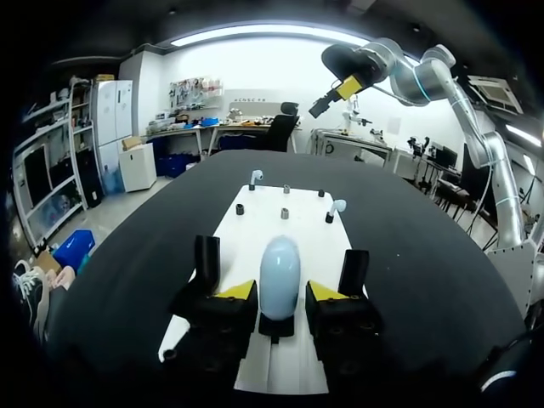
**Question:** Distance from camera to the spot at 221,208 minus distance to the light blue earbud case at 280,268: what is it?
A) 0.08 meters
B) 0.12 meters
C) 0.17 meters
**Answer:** C) 0.17 meters

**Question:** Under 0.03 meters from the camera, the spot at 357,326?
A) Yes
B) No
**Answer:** B) No

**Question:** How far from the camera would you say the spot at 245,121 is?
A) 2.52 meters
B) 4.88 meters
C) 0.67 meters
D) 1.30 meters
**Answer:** A) 2.52 meters

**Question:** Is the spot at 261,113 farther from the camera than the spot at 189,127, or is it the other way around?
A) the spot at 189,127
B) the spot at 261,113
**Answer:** B) the spot at 261,113

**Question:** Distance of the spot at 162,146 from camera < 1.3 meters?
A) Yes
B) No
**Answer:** B) No

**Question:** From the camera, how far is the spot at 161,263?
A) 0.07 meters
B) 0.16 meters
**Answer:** B) 0.16 meters

